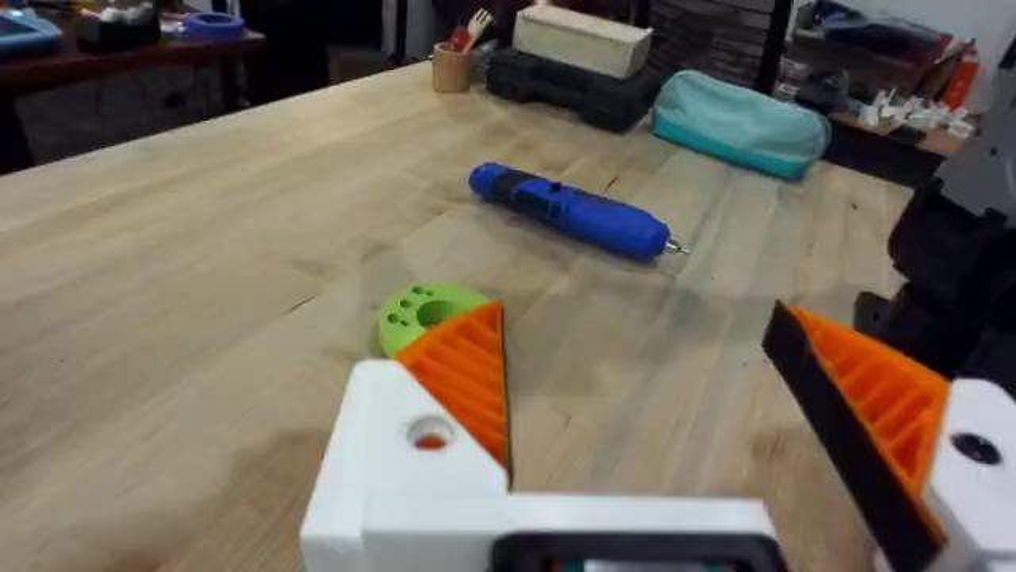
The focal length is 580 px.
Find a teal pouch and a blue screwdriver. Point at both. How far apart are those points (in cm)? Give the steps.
Teal pouch: at (738, 118), depth: about 76.4 cm
Blue screwdriver: at (573, 210), depth: about 54.4 cm
Offset across the image: about 28.9 cm
Depth offset = 76.4 - 54.4 = 22.0 cm
Total distance = sqrt(offset across the image^2 + depth offset^2) = sqrt(28.9^2 + 22.0^2) = 36.3 cm
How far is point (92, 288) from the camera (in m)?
0.405
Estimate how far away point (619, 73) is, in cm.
84.7
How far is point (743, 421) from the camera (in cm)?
39.4
